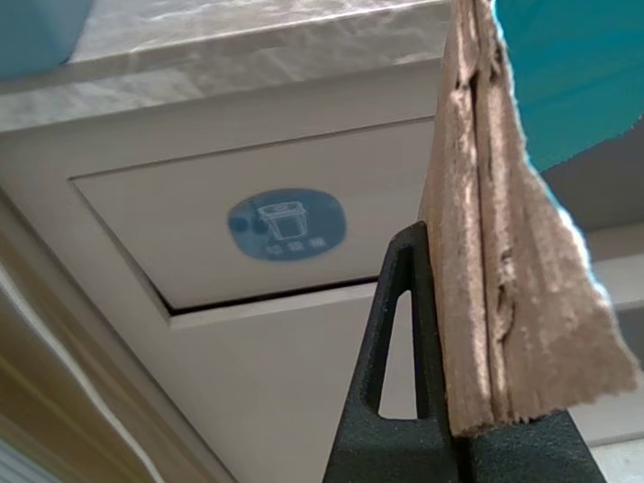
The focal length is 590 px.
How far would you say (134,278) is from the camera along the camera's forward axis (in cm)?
54.5

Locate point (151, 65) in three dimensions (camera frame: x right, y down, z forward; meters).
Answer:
(-0.096, -0.100, 0.354)

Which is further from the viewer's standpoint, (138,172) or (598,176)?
(598,176)

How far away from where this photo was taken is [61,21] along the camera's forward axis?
0.342m

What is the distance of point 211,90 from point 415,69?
13.7 centimetres

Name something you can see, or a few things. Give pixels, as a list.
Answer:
- cardboard (508, 279)

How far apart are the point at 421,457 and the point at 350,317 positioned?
544 millimetres

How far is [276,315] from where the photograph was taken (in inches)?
23.78

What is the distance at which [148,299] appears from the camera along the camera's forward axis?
1.867ft

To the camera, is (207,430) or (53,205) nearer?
(53,205)

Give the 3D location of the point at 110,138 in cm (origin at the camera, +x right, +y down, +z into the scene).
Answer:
(-14.5, -7.1, 43.1)

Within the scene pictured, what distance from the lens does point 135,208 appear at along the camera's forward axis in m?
0.489

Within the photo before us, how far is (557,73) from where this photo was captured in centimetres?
11.7

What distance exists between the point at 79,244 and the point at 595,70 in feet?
1.533

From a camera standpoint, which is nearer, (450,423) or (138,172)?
(450,423)

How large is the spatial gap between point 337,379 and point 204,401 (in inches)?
6.29

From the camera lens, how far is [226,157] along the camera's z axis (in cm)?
45.2

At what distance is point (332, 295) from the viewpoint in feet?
1.966
